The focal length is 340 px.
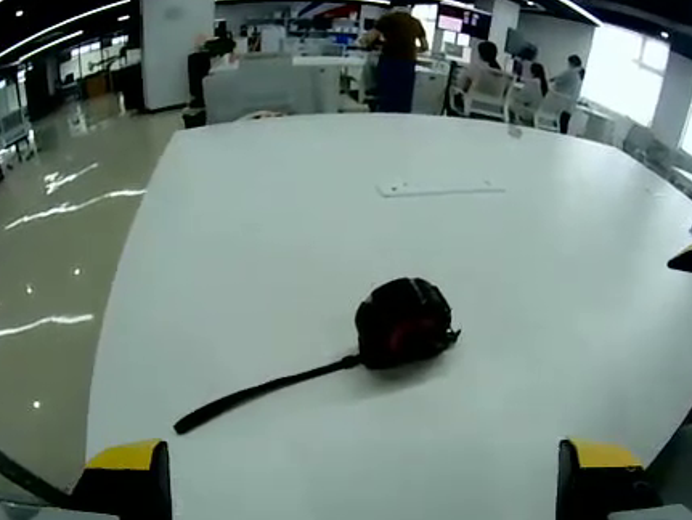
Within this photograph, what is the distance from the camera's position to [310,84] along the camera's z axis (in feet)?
3.65

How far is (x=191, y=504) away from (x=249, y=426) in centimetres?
9.2

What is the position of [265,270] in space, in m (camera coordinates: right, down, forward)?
(-0.103, 0.013, 0.427)

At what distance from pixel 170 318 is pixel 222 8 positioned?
6.76 m

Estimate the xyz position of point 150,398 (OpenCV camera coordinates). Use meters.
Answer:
(-0.195, 0.130, 0.273)

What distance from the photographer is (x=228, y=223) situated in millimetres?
512

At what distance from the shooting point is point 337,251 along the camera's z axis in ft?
1.53

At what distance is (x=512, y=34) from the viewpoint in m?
3.51

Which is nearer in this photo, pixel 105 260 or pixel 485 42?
pixel 105 260

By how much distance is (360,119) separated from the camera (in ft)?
3.38

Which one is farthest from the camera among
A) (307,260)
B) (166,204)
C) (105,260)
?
(105,260)

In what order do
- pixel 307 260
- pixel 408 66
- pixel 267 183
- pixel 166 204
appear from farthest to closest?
1. pixel 408 66
2. pixel 267 183
3. pixel 166 204
4. pixel 307 260

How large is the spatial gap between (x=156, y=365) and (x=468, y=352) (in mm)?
332

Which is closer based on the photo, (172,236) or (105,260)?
(172,236)

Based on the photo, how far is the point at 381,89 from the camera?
10.217 ft

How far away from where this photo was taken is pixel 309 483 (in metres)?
0.23

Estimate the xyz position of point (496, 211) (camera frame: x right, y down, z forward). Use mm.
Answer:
(286, -97, 601)

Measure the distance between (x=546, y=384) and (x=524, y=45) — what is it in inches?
197.46

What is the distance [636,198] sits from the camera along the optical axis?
0.84 metres

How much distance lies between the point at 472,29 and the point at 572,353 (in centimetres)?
425.0

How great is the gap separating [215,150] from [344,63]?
3034mm

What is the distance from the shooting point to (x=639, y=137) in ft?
11.88
